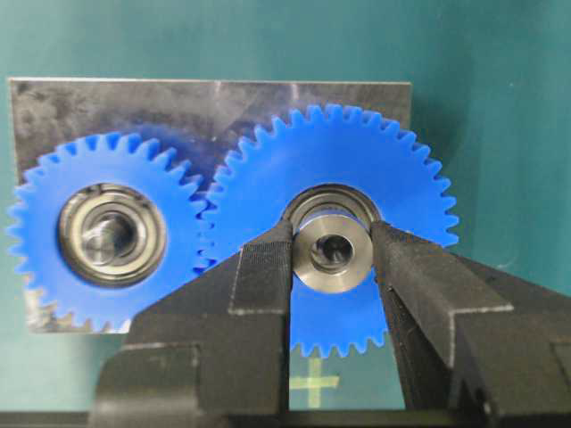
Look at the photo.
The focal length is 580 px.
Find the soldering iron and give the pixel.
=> Soldering iron not visible.
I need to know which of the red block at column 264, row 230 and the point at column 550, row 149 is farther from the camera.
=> No red block visible.
